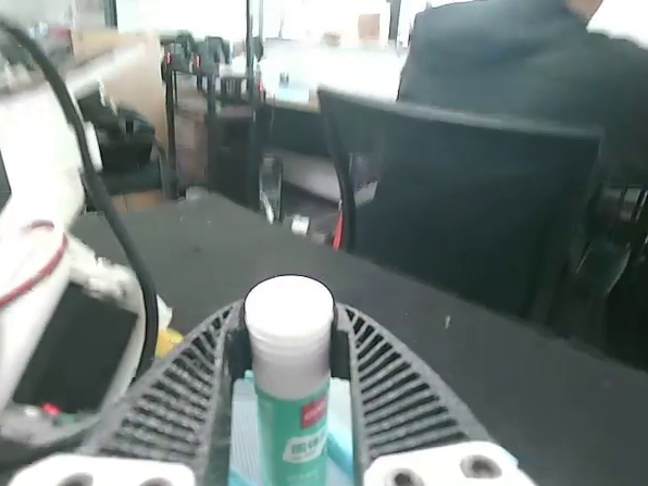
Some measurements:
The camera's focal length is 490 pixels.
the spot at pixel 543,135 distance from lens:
70.3 cm
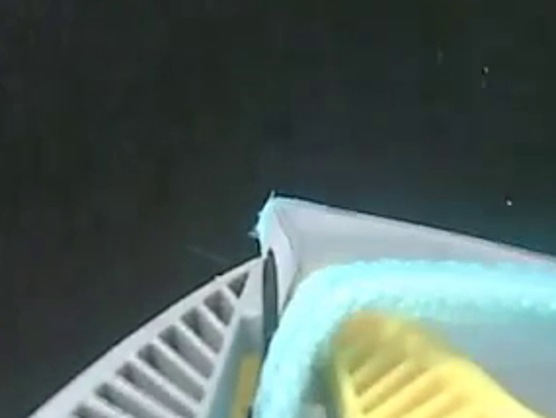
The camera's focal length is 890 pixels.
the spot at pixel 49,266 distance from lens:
27.1 cm
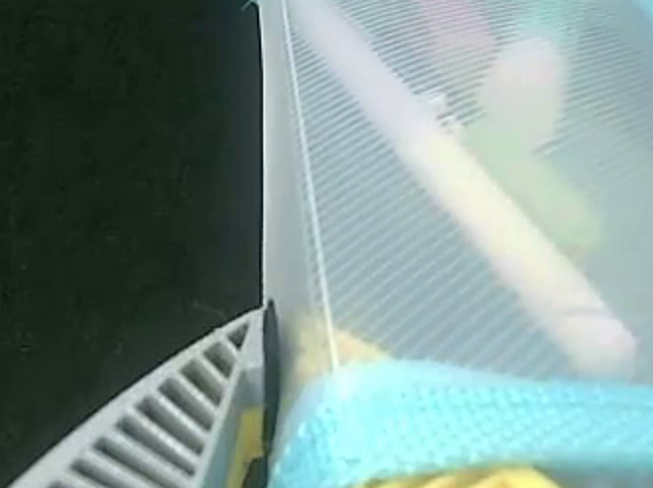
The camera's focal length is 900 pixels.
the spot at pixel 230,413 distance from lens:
11.8 cm
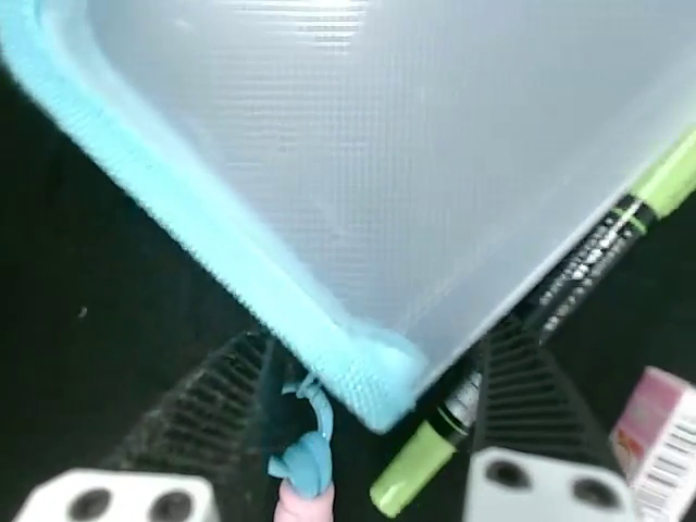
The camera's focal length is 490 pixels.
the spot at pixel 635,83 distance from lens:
12.6 cm
